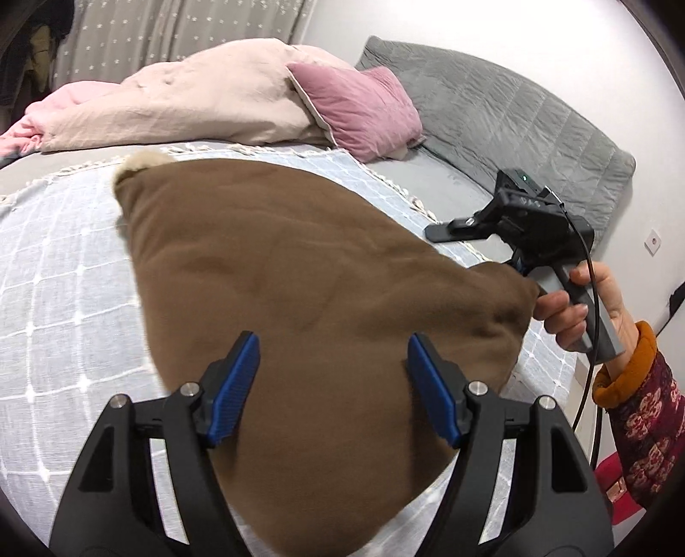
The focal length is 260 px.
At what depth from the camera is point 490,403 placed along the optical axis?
0.205 ft

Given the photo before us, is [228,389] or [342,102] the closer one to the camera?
[228,389]

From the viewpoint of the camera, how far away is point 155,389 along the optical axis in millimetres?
153

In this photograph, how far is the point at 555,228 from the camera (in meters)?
0.137

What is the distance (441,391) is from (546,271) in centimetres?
17.0

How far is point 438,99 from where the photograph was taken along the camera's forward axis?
3.514 feet

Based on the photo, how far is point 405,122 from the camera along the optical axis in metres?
0.875

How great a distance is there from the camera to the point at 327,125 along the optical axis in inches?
26.64

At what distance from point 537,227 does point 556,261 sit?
4.1cm

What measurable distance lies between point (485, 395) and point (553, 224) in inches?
5.88

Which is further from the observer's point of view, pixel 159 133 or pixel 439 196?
pixel 439 196

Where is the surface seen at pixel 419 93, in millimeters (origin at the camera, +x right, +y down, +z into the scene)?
(485, -997, 1133)

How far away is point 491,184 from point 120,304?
51.96 inches

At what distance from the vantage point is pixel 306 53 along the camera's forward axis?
69.0 centimetres

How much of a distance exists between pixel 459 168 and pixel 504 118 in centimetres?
36.1

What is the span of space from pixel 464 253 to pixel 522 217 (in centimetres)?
34.7

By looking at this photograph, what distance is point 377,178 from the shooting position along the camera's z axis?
0.639 m

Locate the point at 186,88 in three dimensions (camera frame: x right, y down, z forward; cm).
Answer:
(-38.7, -50.5, 49.7)

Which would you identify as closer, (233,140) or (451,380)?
(451,380)

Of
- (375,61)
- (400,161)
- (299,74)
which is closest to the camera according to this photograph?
(299,74)

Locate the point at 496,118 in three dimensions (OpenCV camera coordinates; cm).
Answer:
(76.9, -73.3, 88.0)

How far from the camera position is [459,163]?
1098 mm

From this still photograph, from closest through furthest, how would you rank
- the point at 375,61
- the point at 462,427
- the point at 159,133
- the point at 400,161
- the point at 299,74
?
the point at 462,427 < the point at 159,133 < the point at 299,74 < the point at 400,161 < the point at 375,61
